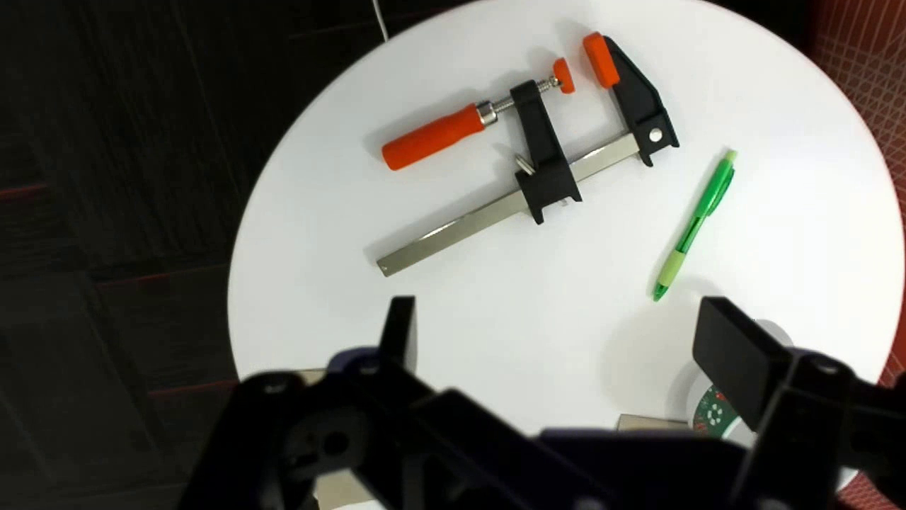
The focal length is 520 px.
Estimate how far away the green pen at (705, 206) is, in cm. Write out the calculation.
True size ≈ 13.4 cm
Opposite edges: (655, 300), (735, 152)
Size in pixels = √((735 - 655)² + (300 - 152)²) = 168 px
Distance from the camera = focal length · true size / size in pixels = 520 · 13.4 / 168 = 41.5 cm
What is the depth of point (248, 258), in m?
0.446
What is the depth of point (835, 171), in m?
0.408
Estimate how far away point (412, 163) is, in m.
0.410
